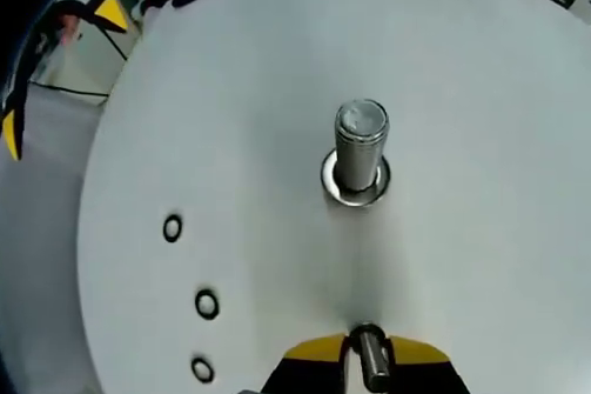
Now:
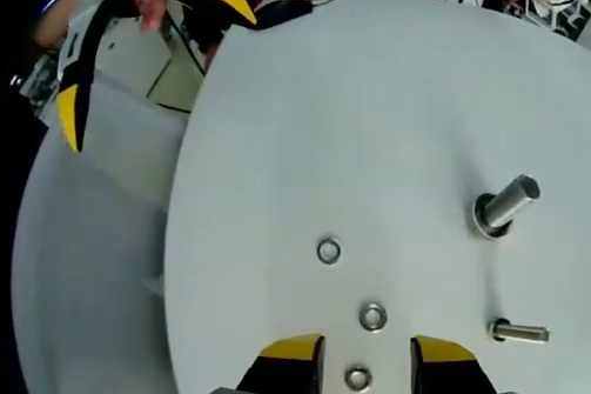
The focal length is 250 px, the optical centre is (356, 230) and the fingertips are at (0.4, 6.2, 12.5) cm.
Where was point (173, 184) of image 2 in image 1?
[85, 178]
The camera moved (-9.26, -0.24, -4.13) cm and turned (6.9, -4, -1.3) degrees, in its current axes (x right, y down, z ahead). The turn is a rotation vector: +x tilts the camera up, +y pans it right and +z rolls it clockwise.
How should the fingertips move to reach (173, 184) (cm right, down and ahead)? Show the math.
Same point in image 1: (85, 178)
Lens distortion: too large to triangulate
Estimated depth ≈ 20.1 cm
Right of the camera ≈ -18.6 cm
Down from the camera ≈ -4.7 cm
From the fingertips = (right, down, depth) - fingertips = (-18.6, -4.7, 20.1) - (0.4, 6.2, 12.5) = (-19.0, -10.9, 7.6) cm
If I closed now, would that point be between the fingertips? no
